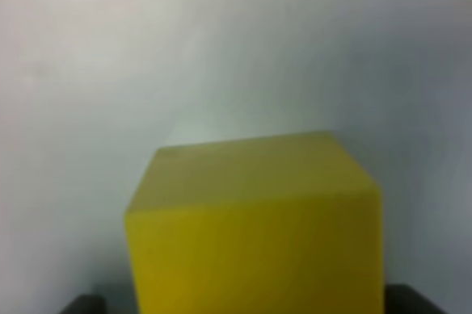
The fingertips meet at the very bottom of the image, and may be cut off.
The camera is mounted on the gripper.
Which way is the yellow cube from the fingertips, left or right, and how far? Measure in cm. 0.2 cm to the right
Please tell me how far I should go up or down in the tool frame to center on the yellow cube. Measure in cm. 3.5 cm up
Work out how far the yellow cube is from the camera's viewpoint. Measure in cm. 8.4 cm
